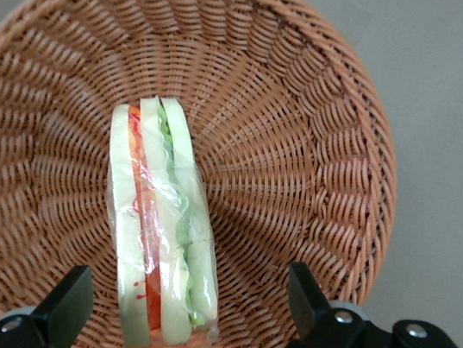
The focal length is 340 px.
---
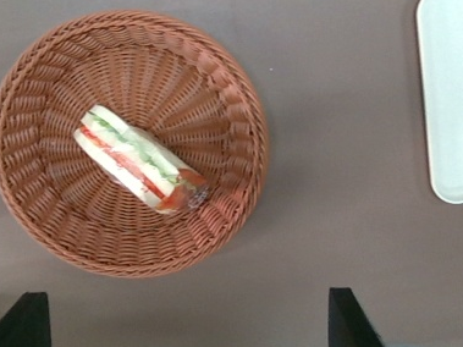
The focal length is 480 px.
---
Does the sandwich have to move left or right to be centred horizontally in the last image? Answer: right
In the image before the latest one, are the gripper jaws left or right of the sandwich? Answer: right
